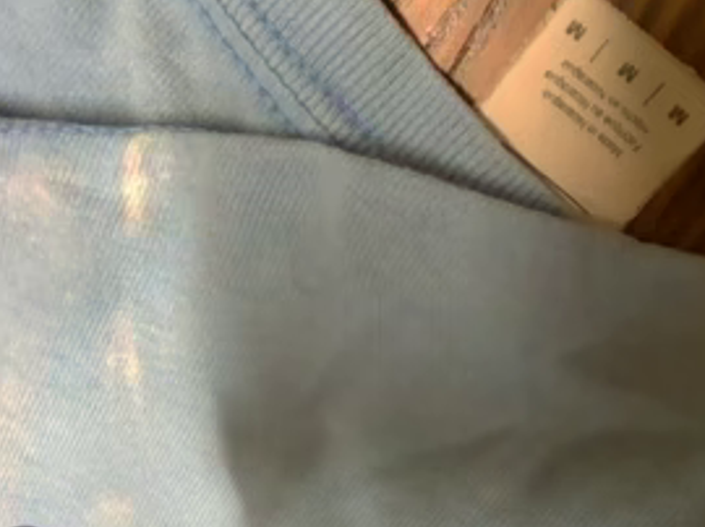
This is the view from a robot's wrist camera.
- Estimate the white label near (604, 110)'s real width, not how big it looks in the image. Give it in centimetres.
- Roughly 2.6 centimeters
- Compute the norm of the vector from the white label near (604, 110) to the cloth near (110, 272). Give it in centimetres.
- Roughly 7.9 centimeters
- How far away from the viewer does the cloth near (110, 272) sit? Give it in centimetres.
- Roughly 13.2 centimeters
